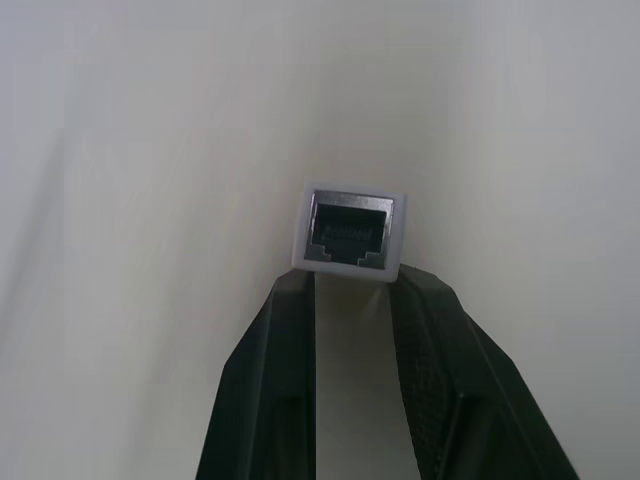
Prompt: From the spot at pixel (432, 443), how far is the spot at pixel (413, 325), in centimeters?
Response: 2.1

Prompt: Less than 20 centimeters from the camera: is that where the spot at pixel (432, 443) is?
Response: Yes

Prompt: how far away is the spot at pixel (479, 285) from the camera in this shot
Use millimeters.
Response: 100

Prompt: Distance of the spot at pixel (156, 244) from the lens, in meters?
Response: 0.111

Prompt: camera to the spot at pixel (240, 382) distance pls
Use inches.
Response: 2.5

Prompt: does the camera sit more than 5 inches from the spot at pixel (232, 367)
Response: No

